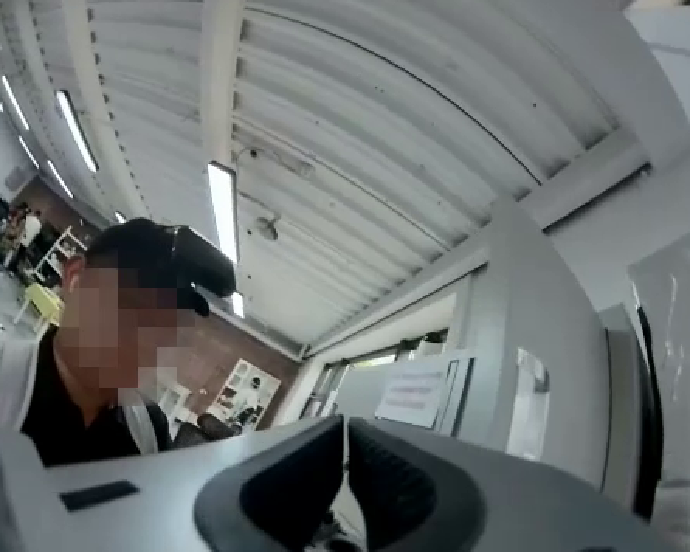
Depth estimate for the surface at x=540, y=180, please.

~0.97 m

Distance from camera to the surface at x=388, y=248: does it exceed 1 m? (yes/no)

yes

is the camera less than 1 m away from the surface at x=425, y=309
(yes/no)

no

